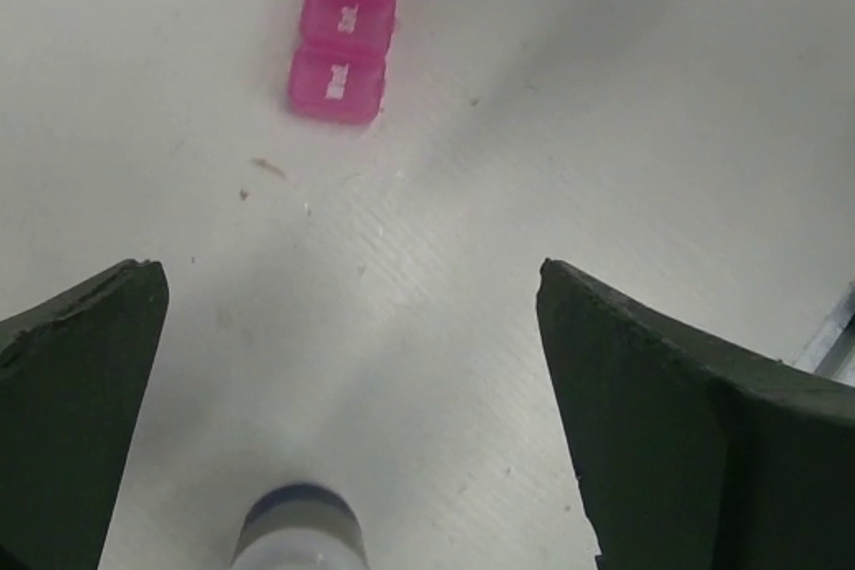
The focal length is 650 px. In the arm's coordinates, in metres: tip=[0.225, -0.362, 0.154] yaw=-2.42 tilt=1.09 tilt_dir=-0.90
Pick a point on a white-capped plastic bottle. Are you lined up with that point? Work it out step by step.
White-capped plastic bottle: pixel (299, 539)
Where the gripper would land if lowered straight down: (323, 303)
Offset right in the image ≈ -0.009 m
Offset up in the image ≈ -0.077 m
Image right, in the arm's axes = (cos(yaw), sin(yaw)) = (cos(-2.42), sin(-2.42)) = (-0.751, -0.661)
Image up, in the arm's axes = (-sin(yaw), cos(yaw)) = (0.661, -0.751)
Move = offset right × image right + offset up × image up = -0.009 × (-0.751, -0.661) + (-0.077) × (0.661, -0.751) = (-0.044, 0.064) m
Target = tip + move = (0.225, -0.362) + (-0.044, 0.064) = (0.181, -0.298) m
Distance to move = √((-0.044)² + 0.064²) = 0.078 m
Lined up (within 0.02 m)? 0.078 ≥ 0.02, so no
